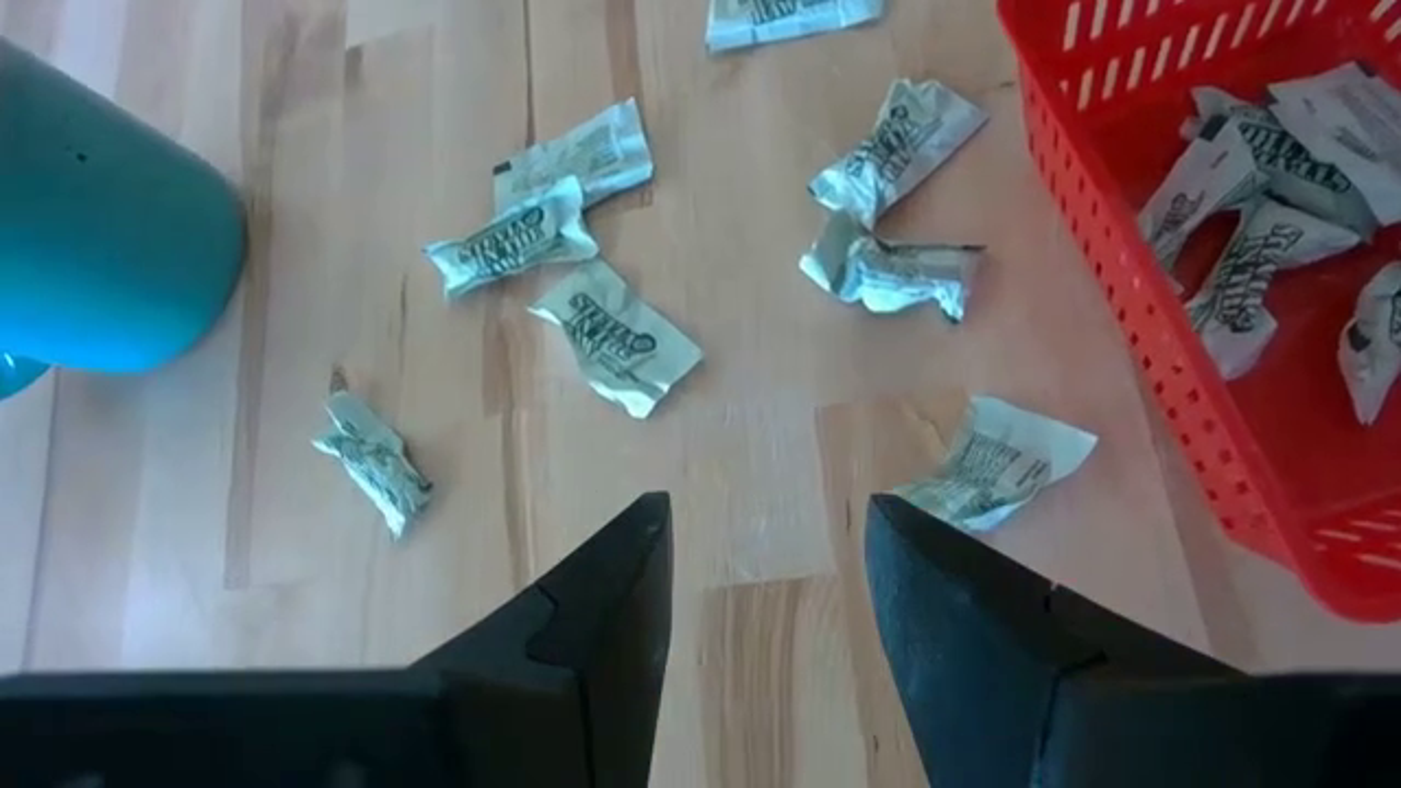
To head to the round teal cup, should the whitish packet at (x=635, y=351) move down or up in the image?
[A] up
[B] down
[A]

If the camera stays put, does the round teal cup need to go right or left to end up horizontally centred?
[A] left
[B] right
[B]

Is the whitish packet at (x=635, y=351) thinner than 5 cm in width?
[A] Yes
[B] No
[A]

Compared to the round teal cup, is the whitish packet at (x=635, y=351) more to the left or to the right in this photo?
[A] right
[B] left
[A]

